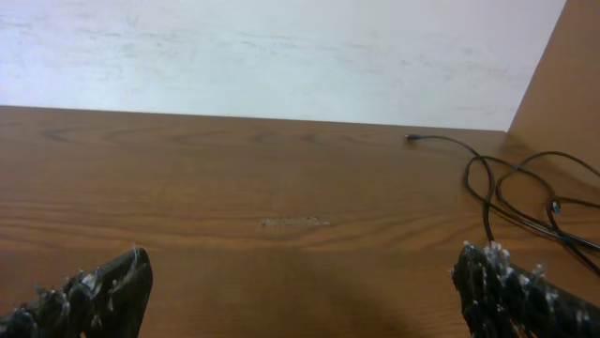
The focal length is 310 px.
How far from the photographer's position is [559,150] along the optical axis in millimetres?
563

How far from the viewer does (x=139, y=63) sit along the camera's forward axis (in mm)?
540

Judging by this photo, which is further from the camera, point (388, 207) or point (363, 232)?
point (388, 207)

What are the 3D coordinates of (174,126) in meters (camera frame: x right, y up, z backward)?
(-0.222, 0.074, -0.550)

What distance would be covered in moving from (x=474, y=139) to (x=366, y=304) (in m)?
0.499

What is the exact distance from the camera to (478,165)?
1.738ft

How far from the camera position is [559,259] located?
34.9 centimetres

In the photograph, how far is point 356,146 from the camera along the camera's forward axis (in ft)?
1.794

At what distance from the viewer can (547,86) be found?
0.589m

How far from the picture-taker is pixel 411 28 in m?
0.551

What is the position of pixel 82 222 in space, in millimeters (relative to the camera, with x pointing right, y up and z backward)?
(-236, -60, -332)

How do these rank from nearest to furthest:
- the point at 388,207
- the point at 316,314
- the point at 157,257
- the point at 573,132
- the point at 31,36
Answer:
1. the point at 316,314
2. the point at 157,257
3. the point at 388,207
4. the point at 31,36
5. the point at 573,132

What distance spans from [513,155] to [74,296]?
2.282 ft

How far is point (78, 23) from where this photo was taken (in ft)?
1.638

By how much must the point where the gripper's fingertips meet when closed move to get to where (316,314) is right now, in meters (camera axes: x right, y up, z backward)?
(0.017, -0.094, -0.170)

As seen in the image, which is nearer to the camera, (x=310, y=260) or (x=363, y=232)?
(x=310, y=260)

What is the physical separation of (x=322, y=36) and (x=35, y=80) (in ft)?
1.707

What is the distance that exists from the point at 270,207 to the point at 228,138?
19.7 cm

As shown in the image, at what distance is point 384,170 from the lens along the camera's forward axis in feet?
1.598

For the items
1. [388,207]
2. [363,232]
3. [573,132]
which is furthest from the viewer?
[573,132]

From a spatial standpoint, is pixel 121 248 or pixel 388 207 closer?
pixel 121 248

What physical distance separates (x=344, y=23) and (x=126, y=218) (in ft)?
1.510

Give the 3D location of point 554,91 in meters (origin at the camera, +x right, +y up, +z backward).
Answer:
(0.492, 0.145, -0.576)

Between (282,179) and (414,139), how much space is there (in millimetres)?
308

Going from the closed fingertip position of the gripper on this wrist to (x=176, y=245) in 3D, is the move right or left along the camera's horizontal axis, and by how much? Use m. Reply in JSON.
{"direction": "left", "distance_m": 0.126}

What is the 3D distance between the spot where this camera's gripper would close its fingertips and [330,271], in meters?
0.225

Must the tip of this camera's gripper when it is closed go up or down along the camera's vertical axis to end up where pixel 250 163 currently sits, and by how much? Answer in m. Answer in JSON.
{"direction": "up", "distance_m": 0.040}
